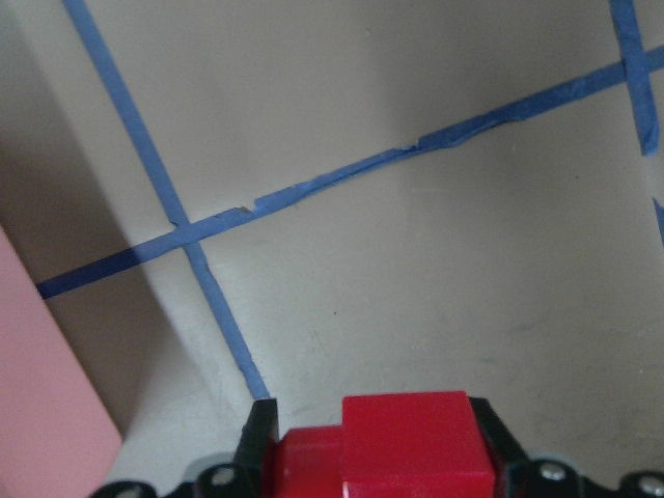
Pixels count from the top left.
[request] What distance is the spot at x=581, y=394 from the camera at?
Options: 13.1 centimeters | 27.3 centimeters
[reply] 27.3 centimeters
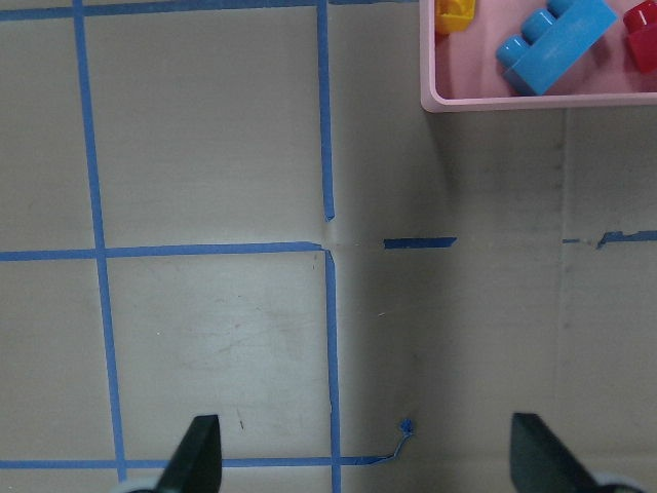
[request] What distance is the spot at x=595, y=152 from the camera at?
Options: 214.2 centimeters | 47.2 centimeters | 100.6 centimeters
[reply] 47.2 centimeters
